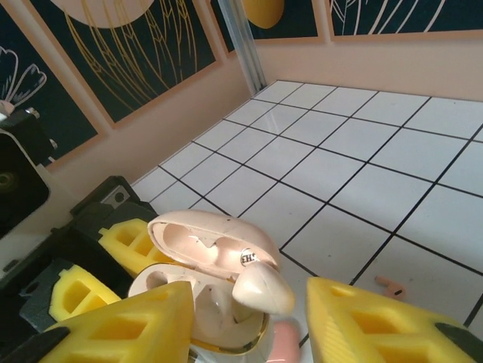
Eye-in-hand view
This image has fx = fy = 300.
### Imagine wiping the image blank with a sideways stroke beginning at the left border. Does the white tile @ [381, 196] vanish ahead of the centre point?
no

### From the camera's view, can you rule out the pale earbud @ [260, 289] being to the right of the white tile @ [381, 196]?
yes

